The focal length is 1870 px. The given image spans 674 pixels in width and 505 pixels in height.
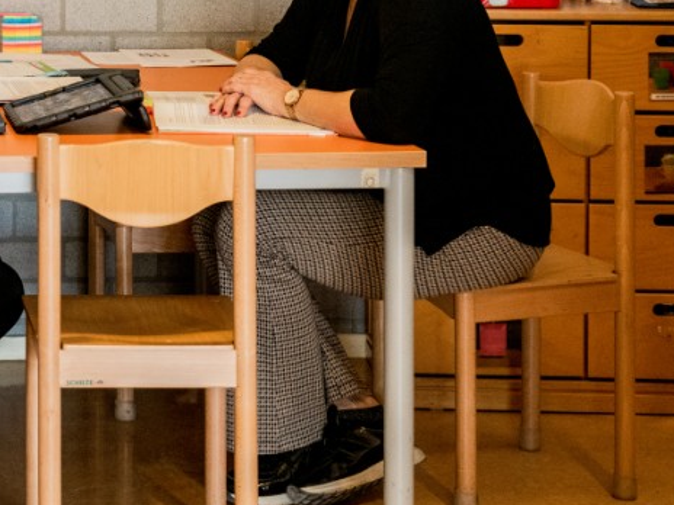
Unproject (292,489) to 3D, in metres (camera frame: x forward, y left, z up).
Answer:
(3.65, 0.09, -0.45)

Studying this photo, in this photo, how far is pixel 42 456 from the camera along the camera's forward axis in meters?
3.11

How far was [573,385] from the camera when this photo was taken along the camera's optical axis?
454 centimetres

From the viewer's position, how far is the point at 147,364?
3.10 metres

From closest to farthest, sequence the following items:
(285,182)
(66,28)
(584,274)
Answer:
1. (285,182)
2. (584,274)
3. (66,28)

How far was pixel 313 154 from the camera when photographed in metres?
3.19

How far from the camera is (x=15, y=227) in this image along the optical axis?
4790 mm

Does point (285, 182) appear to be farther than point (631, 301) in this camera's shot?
No

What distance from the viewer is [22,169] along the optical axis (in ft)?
9.98

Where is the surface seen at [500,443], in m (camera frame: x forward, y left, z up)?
(4.29, -0.36, -0.42)

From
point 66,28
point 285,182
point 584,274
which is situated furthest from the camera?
point 66,28

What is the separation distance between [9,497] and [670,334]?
5.41 ft

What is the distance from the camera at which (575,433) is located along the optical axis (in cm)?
439

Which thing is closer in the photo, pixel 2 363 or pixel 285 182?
pixel 285 182

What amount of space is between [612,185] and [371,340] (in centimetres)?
66

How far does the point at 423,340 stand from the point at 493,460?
0.45 meters

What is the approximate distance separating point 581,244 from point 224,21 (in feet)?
3.51

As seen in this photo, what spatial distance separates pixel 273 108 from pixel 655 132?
1221 mm

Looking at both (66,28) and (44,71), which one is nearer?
(44,71)

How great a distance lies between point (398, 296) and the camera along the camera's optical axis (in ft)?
10.9

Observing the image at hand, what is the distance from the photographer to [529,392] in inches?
164

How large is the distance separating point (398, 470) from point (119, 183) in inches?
30.5

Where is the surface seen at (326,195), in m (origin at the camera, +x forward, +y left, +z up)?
(3.62, 0.02, 0.11)
